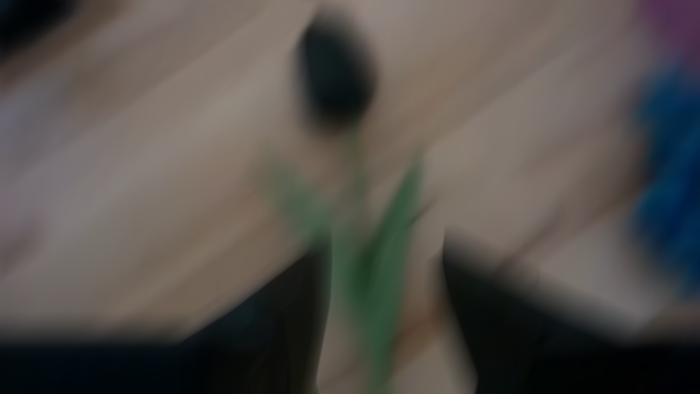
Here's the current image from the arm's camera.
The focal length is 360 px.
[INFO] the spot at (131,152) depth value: 17.3 centimetres.
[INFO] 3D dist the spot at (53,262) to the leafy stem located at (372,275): 15.1 centimetres.
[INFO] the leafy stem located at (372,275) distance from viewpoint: 15.1 centimetres.
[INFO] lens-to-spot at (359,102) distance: 15.0 centimetres.
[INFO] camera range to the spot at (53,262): 16.6 centimetres.
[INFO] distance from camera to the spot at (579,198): 15.2 centimetres.
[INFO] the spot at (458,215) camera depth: 15.5 centimetres.
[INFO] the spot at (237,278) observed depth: 15.7 centimetres.
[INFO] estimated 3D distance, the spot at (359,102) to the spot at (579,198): 10.4 centimetres.
